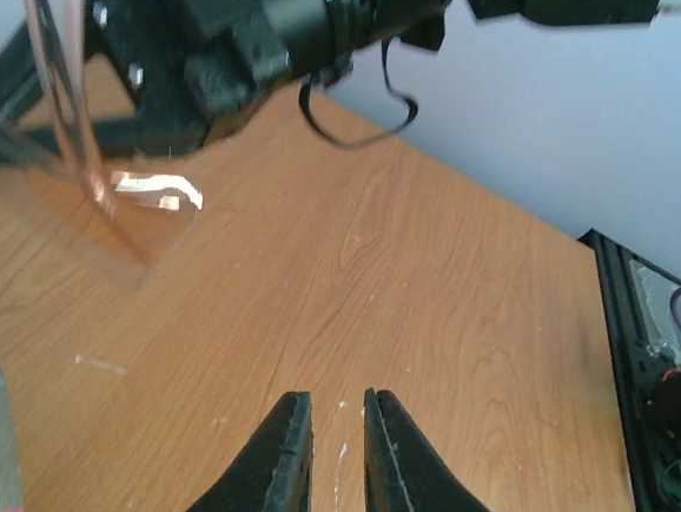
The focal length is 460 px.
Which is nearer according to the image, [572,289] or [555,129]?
[572,289]

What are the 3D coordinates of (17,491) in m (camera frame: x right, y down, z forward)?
(-0.145, 0.105, 0.202)

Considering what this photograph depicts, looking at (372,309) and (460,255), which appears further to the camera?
(460,255)

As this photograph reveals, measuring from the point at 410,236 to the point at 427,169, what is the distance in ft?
0.52

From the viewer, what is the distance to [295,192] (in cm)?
49.4

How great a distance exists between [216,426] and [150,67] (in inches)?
9.18

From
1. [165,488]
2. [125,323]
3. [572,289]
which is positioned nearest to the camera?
[165,488]

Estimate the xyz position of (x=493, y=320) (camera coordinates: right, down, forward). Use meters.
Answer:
(0.160, 0.067, 0.487)

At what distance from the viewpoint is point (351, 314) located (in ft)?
1.36

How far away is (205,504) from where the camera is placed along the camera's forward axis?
5.6cm

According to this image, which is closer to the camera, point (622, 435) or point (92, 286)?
point (92, 286)

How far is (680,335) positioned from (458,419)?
419 mm

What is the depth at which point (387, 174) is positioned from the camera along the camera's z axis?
1.944 ft

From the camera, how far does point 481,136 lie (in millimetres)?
674

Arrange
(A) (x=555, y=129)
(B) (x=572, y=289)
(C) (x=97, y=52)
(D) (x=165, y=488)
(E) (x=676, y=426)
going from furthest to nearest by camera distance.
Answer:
(A) (x=555, y=129)
(B) (x=572, y=289)
(E) (x=676, y=426)
(D) (x=165, y=488)
(C) (x=97, y=52)

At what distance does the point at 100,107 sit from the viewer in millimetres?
451

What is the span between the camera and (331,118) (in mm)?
629

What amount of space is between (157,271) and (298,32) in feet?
0.82

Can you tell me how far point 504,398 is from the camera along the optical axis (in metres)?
0.42

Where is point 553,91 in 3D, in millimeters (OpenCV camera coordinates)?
(283, -219, 614)

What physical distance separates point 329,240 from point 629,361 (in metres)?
0.37

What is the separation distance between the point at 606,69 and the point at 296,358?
0.53 meters

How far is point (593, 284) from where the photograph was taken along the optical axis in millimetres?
619
